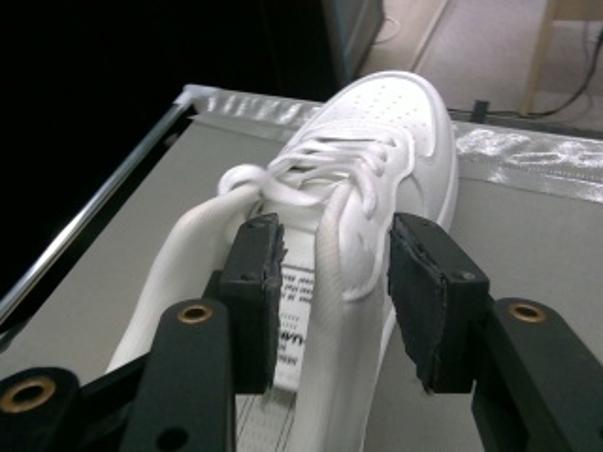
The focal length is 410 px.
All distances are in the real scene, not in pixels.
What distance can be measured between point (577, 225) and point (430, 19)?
6.341 ft

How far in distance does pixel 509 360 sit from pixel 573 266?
6.80 inches

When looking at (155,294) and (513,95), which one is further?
(513,95)

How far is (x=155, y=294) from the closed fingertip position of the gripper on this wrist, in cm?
5.2

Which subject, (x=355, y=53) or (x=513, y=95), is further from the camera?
(x=355, y=53)

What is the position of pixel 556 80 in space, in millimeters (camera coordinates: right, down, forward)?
(875, -501, 1390)

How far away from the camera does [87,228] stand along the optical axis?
297 millimetres

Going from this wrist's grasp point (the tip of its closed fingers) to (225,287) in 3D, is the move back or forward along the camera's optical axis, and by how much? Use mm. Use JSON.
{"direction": "back", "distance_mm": 39}

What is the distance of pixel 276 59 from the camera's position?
4.128ft

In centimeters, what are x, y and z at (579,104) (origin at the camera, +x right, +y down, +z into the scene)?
(90.7, -39.7, 132.2)

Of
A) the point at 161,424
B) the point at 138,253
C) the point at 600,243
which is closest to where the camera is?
the point at 161,424

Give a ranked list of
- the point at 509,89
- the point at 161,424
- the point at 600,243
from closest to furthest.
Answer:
1. the point at 161,424
2. the point at 600,243
3. the point at 509,89

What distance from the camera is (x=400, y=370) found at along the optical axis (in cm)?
19.5

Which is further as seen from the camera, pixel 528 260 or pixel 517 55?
pixel 517 55

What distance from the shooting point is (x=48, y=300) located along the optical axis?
26.6 cm

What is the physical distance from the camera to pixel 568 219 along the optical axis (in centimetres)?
21.6

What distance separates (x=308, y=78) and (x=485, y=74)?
711 millimetres

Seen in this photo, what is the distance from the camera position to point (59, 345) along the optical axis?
24.5cm

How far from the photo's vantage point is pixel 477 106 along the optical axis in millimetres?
1453

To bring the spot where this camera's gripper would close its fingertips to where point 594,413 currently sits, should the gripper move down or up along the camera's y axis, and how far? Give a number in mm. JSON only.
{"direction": "down", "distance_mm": 17}

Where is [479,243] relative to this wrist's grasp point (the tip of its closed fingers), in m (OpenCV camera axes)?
(0.087, 0.003, 0.108)

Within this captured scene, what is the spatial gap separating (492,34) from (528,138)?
1746mm

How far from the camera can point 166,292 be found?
0.12m

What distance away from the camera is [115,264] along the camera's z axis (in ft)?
0.89

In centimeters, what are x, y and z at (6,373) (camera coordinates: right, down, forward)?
(-17.4, 8.7, 24.0)

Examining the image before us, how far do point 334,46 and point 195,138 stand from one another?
1.13 metres
